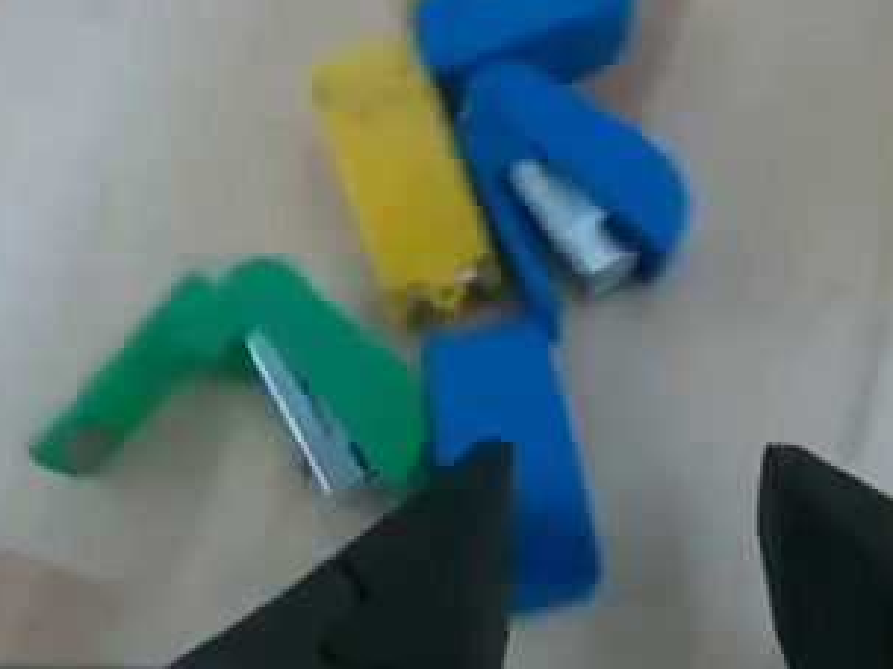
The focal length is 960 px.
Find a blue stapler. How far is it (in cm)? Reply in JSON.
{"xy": [570, 175], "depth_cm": 13.8}
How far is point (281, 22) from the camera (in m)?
0.167
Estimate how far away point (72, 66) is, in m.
0.165
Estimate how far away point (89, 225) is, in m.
0.155
